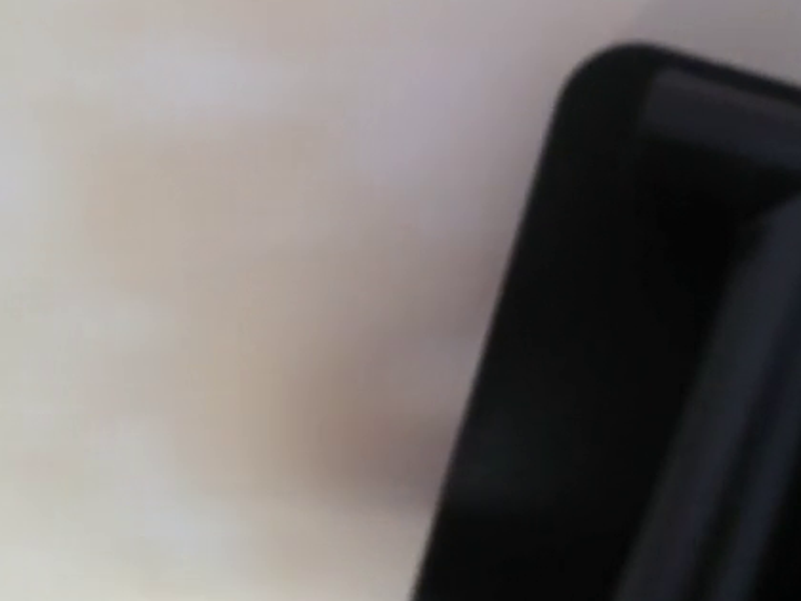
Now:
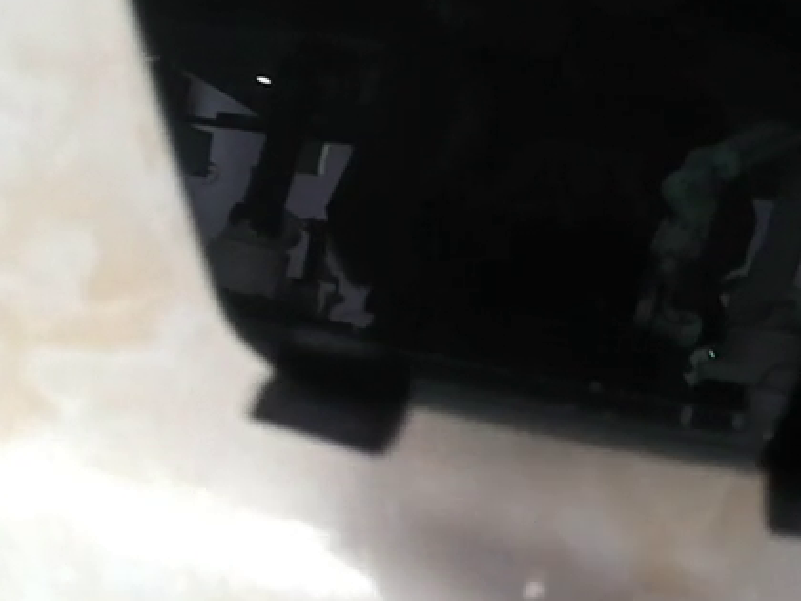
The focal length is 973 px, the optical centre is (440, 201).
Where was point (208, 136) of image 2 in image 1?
out of view
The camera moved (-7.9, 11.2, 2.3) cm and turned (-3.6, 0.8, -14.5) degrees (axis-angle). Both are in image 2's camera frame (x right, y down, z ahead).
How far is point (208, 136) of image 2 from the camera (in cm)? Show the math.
In image 1: out of view, so can't triangulate
Estimated depth ≈ 12.3 cm
